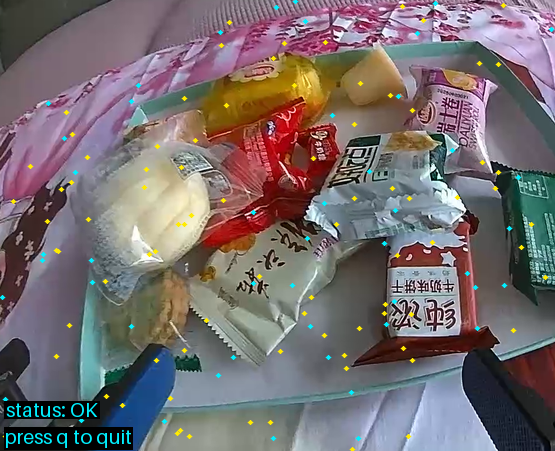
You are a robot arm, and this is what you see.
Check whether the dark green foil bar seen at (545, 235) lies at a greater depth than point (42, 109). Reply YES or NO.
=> NO
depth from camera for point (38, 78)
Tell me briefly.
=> That's 53.4 cm.
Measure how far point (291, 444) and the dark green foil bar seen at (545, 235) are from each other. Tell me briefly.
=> About 15.5 cm apart.
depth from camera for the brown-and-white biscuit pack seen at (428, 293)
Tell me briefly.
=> Roughly 13.2 cm.
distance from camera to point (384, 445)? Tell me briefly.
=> It's about 12.5 cm away.
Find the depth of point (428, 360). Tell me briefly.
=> About 13.8 cm.
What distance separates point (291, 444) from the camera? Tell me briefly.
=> That's 13.5 cm.
